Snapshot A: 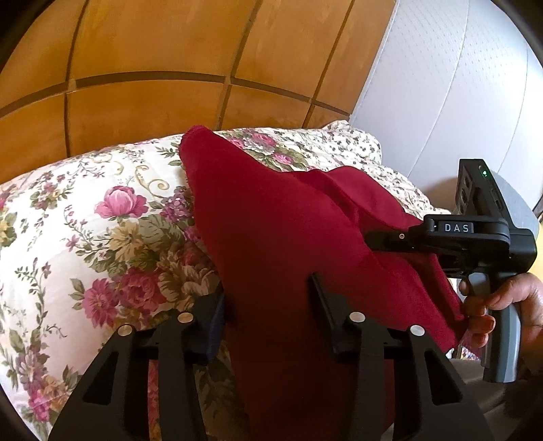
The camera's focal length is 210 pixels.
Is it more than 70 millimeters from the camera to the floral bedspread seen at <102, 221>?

Yep.

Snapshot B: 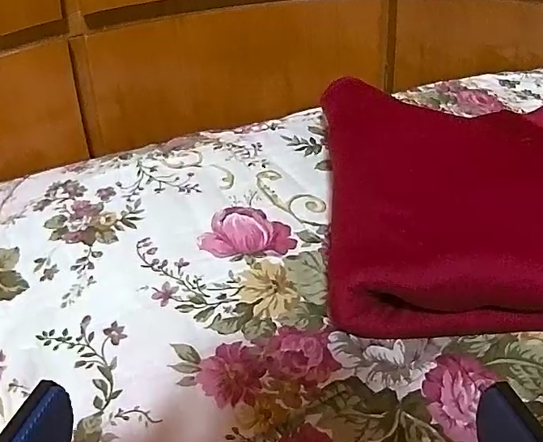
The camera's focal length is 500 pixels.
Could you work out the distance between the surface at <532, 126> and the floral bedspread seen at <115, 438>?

372 millimeters.

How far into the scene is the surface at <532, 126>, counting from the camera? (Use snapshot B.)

362 millimeters.

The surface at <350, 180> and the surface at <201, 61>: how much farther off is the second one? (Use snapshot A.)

100 millimeters.

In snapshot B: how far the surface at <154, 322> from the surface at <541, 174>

265 millimeters.

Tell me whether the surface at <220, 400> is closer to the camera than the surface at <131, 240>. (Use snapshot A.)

Yep.

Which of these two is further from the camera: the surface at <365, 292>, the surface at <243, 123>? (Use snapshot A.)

The surface at <243, 123>.

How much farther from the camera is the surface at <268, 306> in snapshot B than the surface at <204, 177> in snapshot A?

124 millimeters.

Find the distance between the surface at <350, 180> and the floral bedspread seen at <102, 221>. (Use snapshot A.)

288 millimeters.

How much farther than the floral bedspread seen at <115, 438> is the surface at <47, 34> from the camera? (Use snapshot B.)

240 millimeters.

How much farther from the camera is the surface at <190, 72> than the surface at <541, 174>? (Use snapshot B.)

249 millimeters.

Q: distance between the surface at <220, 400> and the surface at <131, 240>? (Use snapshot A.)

156 millimeters.

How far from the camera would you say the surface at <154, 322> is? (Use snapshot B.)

289 millimeters.

